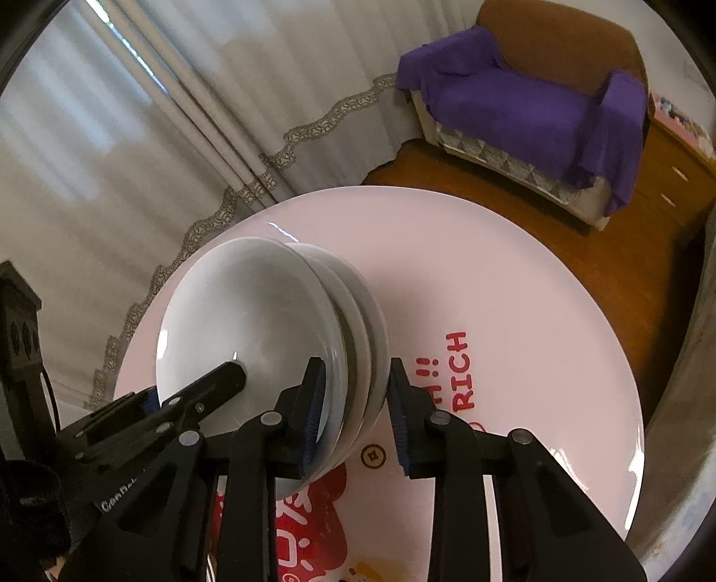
Range to the purple-covered sofa at (529, 107)? Answer in a sentence.
The purple-covered sofa at (529, 107) appears at a camera distance of 56.5 centimetres.
For my depth test, please say which of the curtain at (179, 134) and the point at (314, 521) is the farther object. Answer in a sentence.
Of the curtain at (179, 134) and the point at (314, 521), the more distant from the viewpoint is the curtain at (179, 134).
What distance separates the point at (518, 230) from the camera? Answer in a sentence.
As far as I can tell, the point at (518, 230) is 15.3 centimetres from the camera.
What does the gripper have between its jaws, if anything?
The gripper has a stack of white bowls between its jaws.
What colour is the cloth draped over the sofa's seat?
Purple
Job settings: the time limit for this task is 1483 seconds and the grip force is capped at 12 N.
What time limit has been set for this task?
The time limit is 1483 seconds.
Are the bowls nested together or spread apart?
Nested together
